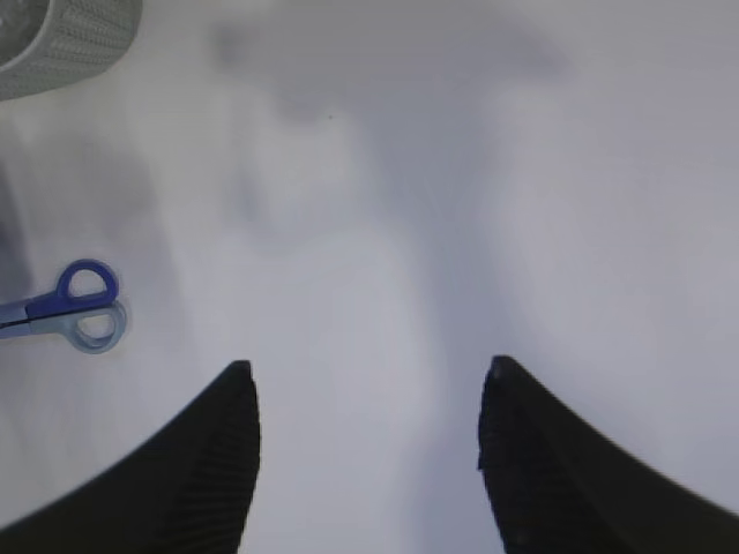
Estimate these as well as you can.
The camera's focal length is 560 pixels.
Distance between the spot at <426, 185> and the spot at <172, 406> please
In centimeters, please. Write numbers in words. twenty centimetres
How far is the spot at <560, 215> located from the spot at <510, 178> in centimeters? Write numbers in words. three centimetres
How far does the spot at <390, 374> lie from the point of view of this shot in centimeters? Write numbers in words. thirty-two centimetres
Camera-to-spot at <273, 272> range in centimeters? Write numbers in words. thirty-two centimetres
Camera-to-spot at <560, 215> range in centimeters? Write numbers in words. thirty centimetres
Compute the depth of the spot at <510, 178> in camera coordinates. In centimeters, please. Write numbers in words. thirty centimetres
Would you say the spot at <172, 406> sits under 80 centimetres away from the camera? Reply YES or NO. YES
